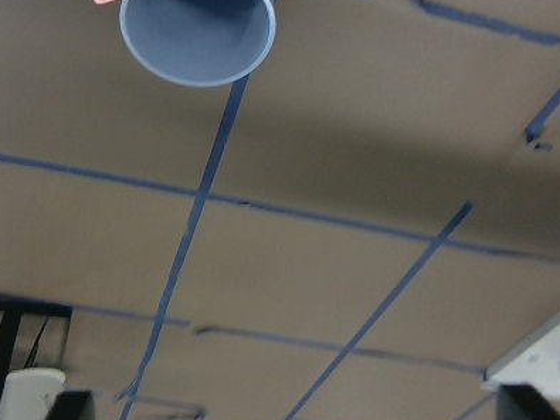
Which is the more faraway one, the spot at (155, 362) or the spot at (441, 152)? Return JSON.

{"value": "spot at (155, 362)"}

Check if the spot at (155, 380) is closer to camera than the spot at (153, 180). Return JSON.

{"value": false}

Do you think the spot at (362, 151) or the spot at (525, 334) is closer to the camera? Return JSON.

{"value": "spot at (362, 151)"}

